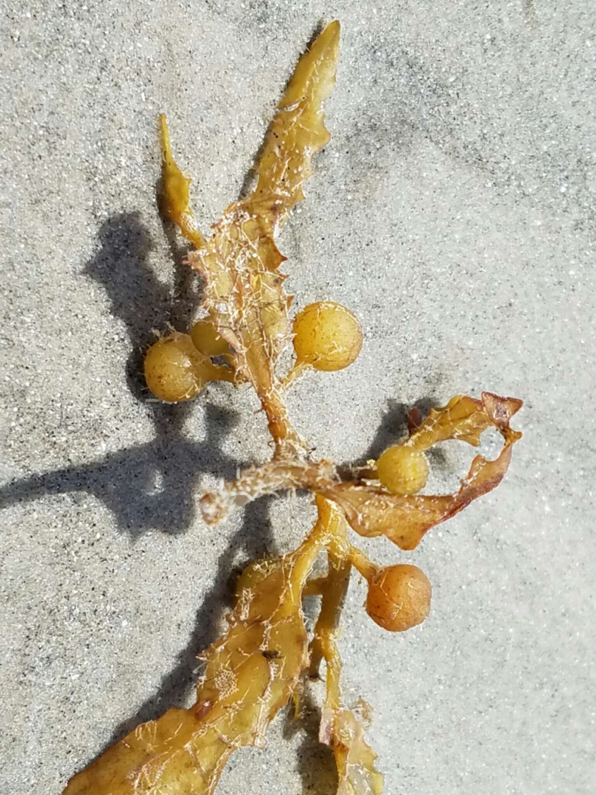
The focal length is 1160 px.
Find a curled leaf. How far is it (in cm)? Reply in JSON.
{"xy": [423, 506], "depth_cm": 10.0}
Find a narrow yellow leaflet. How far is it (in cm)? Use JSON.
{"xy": [255, 226], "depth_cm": 10.0}
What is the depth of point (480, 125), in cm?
11.7
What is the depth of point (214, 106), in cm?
10.6
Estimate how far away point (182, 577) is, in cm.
10.6
